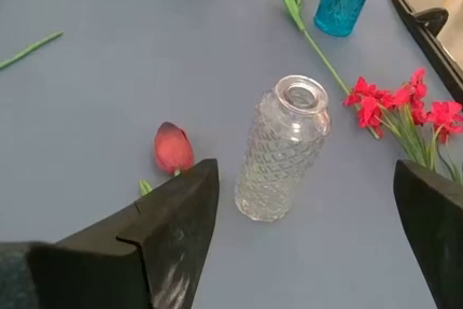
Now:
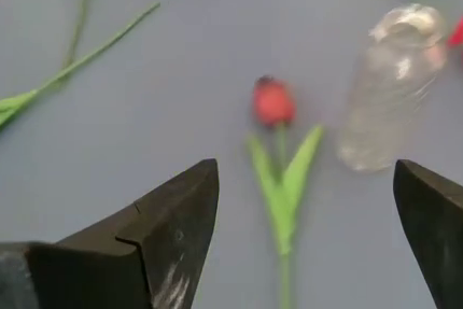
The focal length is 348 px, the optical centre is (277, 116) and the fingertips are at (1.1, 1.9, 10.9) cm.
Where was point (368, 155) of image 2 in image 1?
[264, 206]
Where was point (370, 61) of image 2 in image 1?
[266, 120]
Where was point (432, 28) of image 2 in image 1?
[317, 97]
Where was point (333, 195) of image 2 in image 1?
[232, 241]
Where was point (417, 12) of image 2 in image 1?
[308, 81]
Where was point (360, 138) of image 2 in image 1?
[256, 190]
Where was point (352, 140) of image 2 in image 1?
[249, 192]
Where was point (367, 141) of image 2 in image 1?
[263, 194]
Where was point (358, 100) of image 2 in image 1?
[254, 155]
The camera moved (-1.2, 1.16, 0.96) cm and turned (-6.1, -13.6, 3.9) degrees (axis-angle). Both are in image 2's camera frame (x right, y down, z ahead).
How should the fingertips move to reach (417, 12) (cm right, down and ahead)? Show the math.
Match in image 1: (308, 81)
Lens distortion: small
Corrected for the turn = (308, 81) rotated by (6.1, 13.6, -3.9) degrees = (392, 35)
Parallax in x = 392 − 417 = -25 px
Pixels from centre = 392 − 277 = 115 px
Depth = (focal length × move right − pixels from centre × move ahead) ÷ parallax = (348 × (-1.2) − 115 × 0.96) ÷ (-25) = (-417.6 − 110.4) ÷ (-25) = -528 ÷ (-25) = 21.1 cm
Right of the camera = (x − centre x) × depth ÷ focal length = (417 − 277) × 21.1 ÷ 348 = 8.5 cm
Down from the camera = (y − centre y) × depth ÷ focal length = (12 − 116) × 21.1 ÷ 348 = -6.3 cm
From the fingertips = (right, down, depth) − fingertips = (8.5, -6.3, 21.1) − (1.1, 1.9, 10.9) = (7.4, -8.2, 10.2) cm
If I closed now, would that point be between the fingertips? no
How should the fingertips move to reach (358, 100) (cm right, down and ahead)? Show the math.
Match in image 1: (254, 155)
Lens distortion: small
Corrected for the turn = (254, 155) rotated by (6.1, 13.6, -3.9) degrees = (339, 117)
Parallax in x = 339 − 358 = -19 px
Pixels from centre = 339 − 277 = 62 px
Depth = (focal length × move right − pixels from centre × move ahead) ÷ parallax = (348 × (-1.2) − 62 × 0.96) ÷ (-19) = (-417.6 − 59.52) ÷ (-19) = -477.12 ÷ (-19) = 25.1 cm
Right of the camera = (x − centre x) × depth ÷ focal length = (358 − 277) × 25.1 ÷ 348 = 5.8 cm
Down from the camera = (y − centre y) × depth ÷ focal length = (100 − 116) × 25.1 ÷ 348 = -1.2 cm
From the fingertips = (right, down, depth) − fingertips = (5.8, -1.2, 25.1) − (1.1, 1.9, 10.9) = (4.7, -3.1, 14.2) cm
If I closed now, would that point be between the fingertips? no
